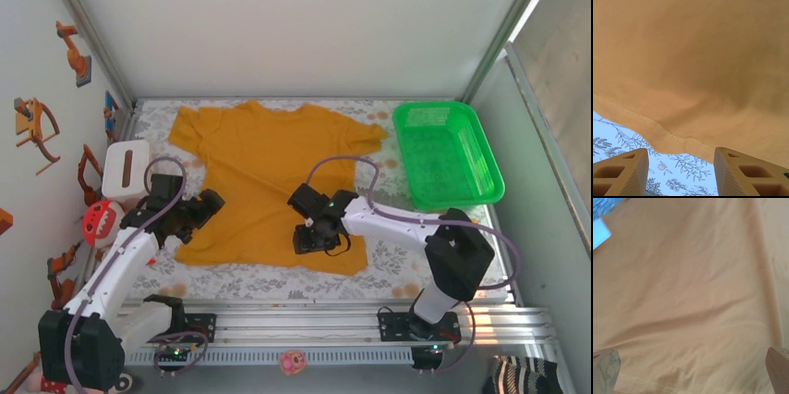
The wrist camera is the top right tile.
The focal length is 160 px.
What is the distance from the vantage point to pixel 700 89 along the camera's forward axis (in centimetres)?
13.5

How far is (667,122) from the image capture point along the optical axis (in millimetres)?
151

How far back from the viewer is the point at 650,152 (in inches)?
6.61

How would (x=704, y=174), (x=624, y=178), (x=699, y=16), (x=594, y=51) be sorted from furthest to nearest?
(x=704, y=174)
(x=594, y=51)
(x=699, y=16)
(x=624, y=178)

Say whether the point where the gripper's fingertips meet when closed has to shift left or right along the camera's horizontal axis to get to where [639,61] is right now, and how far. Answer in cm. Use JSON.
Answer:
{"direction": "left", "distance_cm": 3.8}

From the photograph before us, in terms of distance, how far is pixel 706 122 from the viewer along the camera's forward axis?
144 mm

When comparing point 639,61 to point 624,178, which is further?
point 639,61

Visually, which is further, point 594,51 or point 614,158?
point 594,51

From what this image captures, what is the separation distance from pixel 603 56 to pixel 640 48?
38 millimetres

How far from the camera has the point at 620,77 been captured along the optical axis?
14.3 centimetres

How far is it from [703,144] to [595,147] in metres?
0.127

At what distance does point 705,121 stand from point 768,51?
73mm

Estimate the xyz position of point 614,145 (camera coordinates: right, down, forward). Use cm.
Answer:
(-8.5, 5.3, 17.3)

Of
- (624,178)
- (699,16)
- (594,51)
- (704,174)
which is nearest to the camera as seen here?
(624,178)

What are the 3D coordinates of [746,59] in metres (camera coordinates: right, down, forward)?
(0.041, -0.028, 0.121)

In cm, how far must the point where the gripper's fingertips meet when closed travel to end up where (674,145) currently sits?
6.7

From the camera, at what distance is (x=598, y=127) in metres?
0.168

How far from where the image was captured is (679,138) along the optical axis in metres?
0.155

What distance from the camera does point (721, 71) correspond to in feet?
0.418

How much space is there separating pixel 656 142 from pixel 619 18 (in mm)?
117

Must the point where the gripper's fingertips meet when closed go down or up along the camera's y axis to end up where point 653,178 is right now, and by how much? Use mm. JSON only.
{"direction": "down", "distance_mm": 58}

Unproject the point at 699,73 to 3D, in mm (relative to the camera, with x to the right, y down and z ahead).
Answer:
(7, -20, 131)

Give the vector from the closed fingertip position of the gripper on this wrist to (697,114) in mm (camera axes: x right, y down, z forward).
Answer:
(11, -19, 50)

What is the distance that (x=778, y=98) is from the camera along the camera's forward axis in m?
0.127

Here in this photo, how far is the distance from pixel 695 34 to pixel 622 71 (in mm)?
72

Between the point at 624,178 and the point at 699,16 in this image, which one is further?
the point at 699,16

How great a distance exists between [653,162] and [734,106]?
105 mm
